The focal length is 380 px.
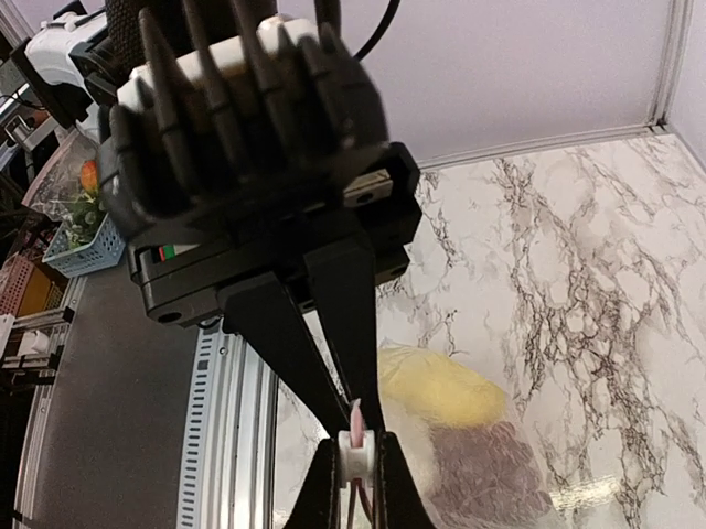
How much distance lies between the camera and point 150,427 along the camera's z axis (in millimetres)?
466

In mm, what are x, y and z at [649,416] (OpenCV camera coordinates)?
(325, 164, 290)

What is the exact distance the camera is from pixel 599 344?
355 mm

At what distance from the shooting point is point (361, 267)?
10.9 cm

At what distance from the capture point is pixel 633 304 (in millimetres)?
362

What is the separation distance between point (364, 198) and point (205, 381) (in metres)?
0.449

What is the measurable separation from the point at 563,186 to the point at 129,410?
0.733 meters

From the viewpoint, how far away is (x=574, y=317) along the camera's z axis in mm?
383

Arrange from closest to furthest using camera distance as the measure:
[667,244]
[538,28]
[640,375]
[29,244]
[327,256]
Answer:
[327,256], [640,375], [667,244], [538,28], [29,244]

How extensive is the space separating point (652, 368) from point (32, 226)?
2.311 meters

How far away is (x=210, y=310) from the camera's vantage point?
0.117 metres

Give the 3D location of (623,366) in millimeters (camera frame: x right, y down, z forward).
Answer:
(309, 115, 330)

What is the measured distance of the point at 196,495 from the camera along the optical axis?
1.283 ft

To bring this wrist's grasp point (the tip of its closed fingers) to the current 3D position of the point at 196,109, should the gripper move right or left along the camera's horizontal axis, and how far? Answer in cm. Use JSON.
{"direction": "left", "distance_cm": 1.6}

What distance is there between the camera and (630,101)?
1.686ft

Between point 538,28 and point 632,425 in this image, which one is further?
point 538,28

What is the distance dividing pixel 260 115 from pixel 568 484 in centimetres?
41.6

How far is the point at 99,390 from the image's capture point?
53.1cm

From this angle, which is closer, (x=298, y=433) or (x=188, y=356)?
(x=298, y=433)

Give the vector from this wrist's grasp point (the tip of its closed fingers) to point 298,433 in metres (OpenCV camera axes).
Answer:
(-0.053, 0.147, 0.315)

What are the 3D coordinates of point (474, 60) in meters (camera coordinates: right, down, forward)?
(0.198, -0.304, 0.496)

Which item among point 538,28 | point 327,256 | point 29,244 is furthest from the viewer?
point 29,244

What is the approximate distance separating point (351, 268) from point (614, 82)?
678 millimetres

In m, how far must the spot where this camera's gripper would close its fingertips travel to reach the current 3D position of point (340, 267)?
0.052

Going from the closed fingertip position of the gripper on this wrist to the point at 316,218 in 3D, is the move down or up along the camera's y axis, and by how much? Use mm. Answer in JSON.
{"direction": "up", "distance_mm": 65}

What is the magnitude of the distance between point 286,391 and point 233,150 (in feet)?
1.467
